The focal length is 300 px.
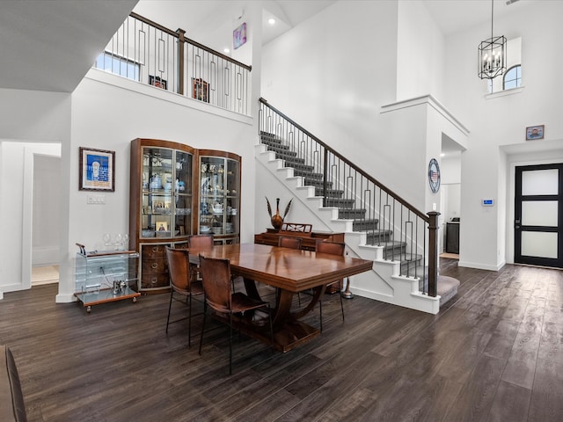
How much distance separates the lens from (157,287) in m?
4.30

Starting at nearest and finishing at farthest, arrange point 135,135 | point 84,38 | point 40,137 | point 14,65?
point 84,38 → point 14,65 → point 40,137 → point 135,135

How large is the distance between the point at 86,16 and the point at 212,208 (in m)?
3.27

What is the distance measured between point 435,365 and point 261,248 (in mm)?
2139

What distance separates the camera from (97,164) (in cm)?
406

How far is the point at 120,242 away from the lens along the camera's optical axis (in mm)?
4195

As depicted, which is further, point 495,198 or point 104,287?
point 495,198

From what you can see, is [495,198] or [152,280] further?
[495,198]

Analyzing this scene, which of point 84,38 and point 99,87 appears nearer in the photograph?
point 84,38

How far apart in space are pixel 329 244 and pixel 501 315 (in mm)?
2438

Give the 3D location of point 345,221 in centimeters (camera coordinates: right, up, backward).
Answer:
(100, -16, -465)

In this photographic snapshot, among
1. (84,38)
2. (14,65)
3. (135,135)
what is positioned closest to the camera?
(84,38)

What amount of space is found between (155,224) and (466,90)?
7.56 metres

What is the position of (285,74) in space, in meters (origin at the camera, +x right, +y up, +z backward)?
(0.11, 3.71, -8.01)

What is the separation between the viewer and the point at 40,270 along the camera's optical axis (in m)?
5.64

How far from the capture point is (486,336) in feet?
10.2

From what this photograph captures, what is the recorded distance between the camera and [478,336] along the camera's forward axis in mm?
3102

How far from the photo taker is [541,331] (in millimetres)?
3227

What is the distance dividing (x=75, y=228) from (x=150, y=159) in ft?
4.41

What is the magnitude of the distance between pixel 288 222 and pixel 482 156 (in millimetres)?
4965

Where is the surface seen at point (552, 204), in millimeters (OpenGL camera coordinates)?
(6250, 152, -6801)

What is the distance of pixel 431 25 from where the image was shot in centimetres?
680

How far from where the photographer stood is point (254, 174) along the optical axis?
6.16 metres
